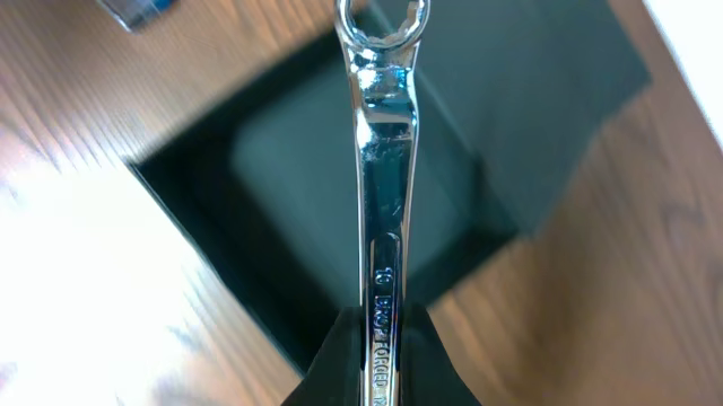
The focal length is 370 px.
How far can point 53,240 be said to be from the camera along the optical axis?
0.29 m

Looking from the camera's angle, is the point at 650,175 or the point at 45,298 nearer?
the point at 45,298

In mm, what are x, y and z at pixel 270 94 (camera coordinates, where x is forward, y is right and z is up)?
(292, -70, 86)

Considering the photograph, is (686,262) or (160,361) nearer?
(160,361)

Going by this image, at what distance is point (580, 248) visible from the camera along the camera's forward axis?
1.185 feet

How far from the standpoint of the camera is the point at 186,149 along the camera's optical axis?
0.28 meters

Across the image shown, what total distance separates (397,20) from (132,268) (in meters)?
0.30

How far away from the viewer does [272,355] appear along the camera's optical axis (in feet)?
1.04

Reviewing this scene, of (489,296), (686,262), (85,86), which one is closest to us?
(85,86)

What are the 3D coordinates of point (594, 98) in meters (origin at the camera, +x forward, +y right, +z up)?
(0.349, 0.227, 0.099)

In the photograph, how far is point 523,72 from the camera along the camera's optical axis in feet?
1.06

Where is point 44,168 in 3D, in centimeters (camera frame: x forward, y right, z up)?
(28.5, -24.6, 2.6)

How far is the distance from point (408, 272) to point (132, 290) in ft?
0.77

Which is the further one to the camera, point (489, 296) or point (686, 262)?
point (686, 262)

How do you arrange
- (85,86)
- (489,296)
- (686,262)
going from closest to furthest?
(85,86), (489,296), (686,262)

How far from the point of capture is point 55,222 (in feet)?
0.94

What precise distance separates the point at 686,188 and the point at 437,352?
447 millimetres

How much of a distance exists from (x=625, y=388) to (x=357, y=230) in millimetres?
328

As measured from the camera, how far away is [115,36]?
289 millimetres

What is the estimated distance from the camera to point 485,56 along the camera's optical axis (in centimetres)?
31.5

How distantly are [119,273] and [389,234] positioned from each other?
11.87 inches

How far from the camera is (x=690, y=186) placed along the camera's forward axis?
0.37 meters

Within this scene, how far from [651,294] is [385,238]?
16.92 inches
